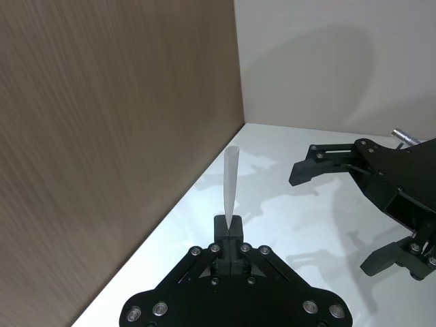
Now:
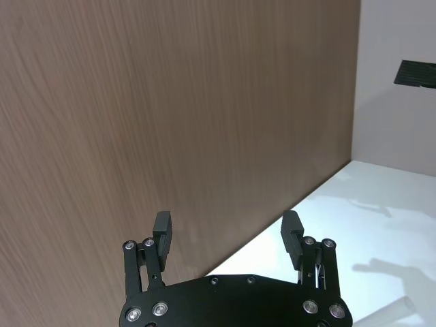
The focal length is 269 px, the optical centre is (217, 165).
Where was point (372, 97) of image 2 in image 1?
[254, 60]
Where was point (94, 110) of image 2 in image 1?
out of view
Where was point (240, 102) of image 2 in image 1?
[115, 85]
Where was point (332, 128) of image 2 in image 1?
[222, 95]
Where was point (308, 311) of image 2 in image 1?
on the gripper
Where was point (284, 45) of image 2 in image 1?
[156, 15]
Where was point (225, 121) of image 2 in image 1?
[102, 110]
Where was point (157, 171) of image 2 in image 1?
[25, 184]
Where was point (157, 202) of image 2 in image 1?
[35, 218]
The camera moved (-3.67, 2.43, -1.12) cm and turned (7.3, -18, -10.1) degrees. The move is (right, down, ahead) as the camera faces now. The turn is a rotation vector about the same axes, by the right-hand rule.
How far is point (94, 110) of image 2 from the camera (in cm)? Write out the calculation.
In image 1: out of view, so can't triangulate
Depth: about 27.9 cm
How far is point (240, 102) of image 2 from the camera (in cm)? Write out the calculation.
In image 1: (115, 85)
Lens distortion: small
Without the rotation = (115, 85) rotated by (-7.3, 18, 10.1) degrees = (216, 117)
Shift in x = 216 - 240 = -24 px
Pixels from centre = 216 - 217 = -1 px
Depth = (focal length * move right - pixels from centre * move ahead) / shift = (269 * (-3.67) - (-1) * (-1.12)) / (-24) = (-987.23 - 1.12) / (-24) = -988.35 / (-24) = 41.2 cm
